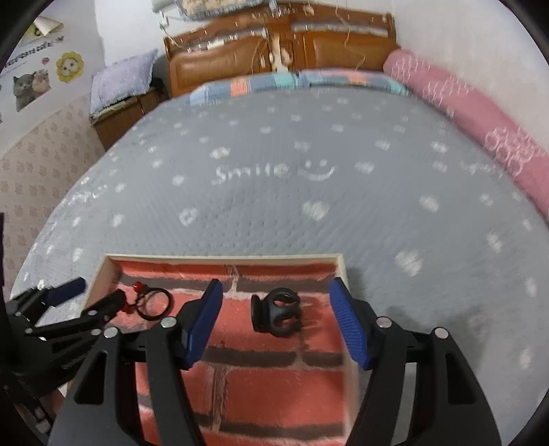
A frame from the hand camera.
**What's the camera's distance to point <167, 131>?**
About 703 millimeters from the camera.

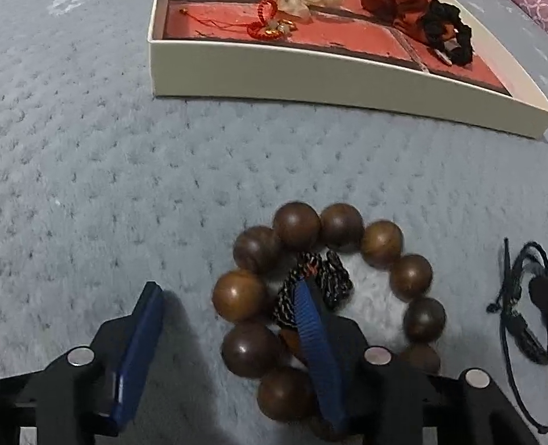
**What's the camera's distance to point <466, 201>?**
About 185 millimeters from the camera.

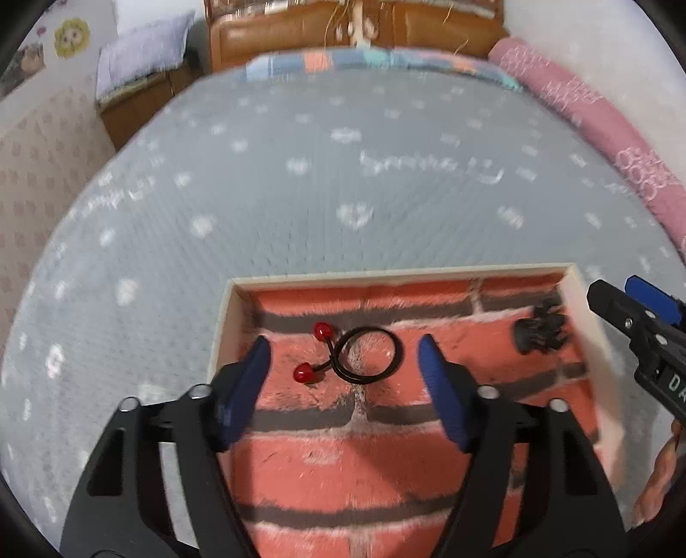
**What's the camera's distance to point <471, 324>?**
About 208 millimeters from the camera.

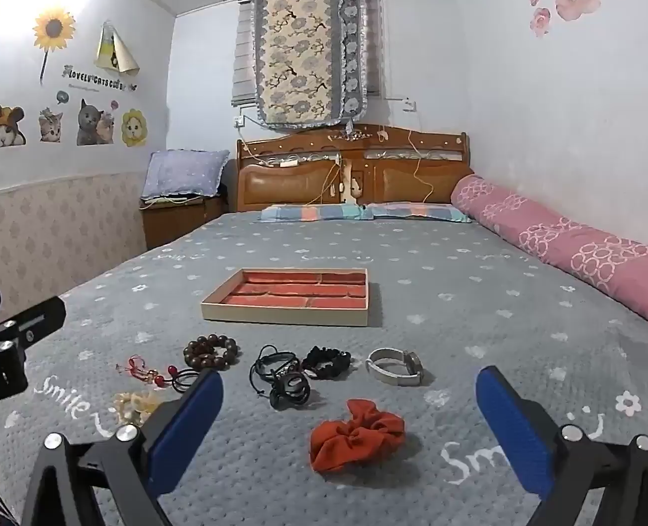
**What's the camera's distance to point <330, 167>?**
About 2177 millimeters from the camera.

